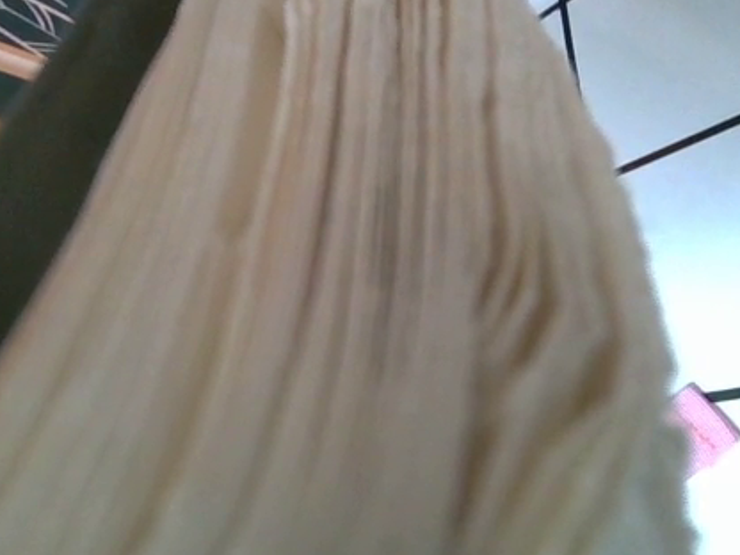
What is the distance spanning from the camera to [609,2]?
1.091 ft

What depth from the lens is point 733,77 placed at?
280mm

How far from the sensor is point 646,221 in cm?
29.6

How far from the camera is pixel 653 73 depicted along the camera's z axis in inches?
12.08

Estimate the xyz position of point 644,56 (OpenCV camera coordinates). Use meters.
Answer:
(0.118, -0.096, 0.312)

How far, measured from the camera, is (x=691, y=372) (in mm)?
270

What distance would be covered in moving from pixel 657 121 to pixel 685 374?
0.345ft

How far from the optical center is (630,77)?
31.6 cm

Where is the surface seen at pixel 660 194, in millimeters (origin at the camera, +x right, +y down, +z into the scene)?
(117, -33, 293)

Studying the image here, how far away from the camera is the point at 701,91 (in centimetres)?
28.8

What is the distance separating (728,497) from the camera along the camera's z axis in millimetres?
251

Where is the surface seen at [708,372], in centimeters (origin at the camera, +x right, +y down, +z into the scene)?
(12.2, 3.5, 26.5)

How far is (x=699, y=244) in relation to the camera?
0.909ft
